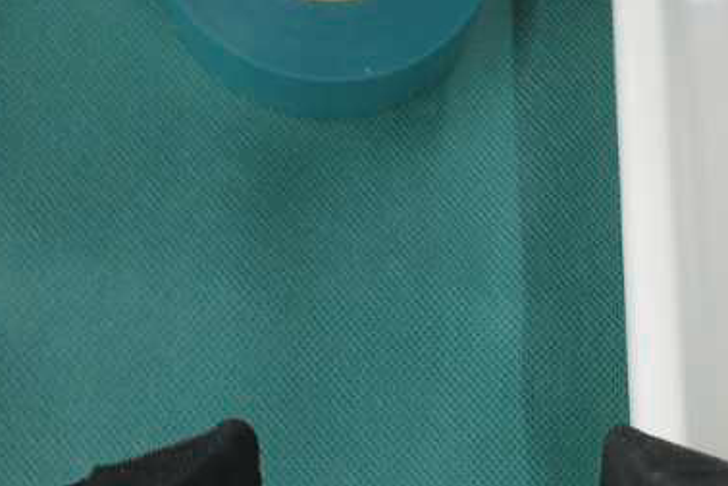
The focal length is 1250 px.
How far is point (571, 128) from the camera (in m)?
0.28
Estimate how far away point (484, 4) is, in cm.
28.3
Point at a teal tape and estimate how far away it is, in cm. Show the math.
Pixel: (297, 53)
Endpoints: (180, 25), (468, 25)
Size in pixels = 468 - 180 = 288 px
True size ≈ 6.0 cm
Depth = focal length * true size / size in pixels = 1250 * 6.0 / 288 = 26.0 cm
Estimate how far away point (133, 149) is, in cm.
26.6
